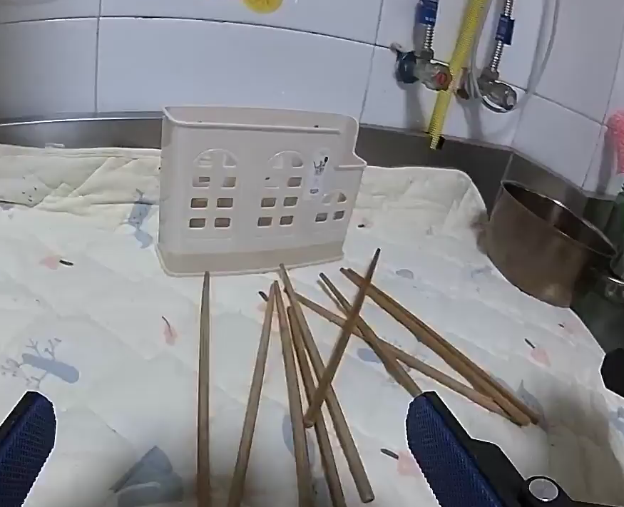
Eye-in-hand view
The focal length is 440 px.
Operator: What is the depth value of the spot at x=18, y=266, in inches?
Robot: About 13.1in
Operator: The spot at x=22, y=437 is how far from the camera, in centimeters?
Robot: About 7.5cm
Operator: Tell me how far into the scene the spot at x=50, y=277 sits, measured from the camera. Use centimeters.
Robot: About 33.5cm
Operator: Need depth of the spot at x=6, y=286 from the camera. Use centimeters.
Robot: About 30.7cm
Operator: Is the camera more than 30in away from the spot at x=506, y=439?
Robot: No
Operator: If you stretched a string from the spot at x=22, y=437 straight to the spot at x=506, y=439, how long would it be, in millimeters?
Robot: About 323mm
